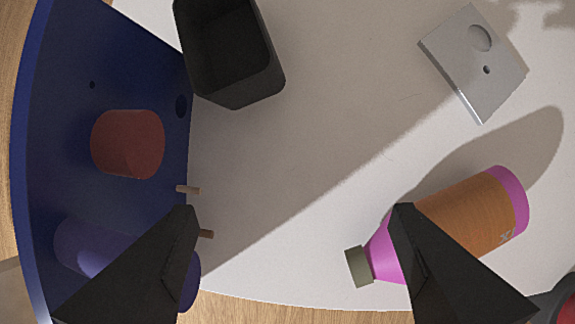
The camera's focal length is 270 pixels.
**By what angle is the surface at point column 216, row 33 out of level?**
0°

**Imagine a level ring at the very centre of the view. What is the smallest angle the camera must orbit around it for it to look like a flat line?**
82°

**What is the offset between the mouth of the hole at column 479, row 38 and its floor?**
4 millimeters

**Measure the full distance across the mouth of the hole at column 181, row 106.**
20 millimeters

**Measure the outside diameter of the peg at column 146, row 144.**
35 millimeters

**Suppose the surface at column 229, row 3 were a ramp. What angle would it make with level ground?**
90°

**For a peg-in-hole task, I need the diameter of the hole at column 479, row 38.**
28 millimeters

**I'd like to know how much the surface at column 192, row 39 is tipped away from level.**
90°

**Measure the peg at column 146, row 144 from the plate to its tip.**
26 millimeters

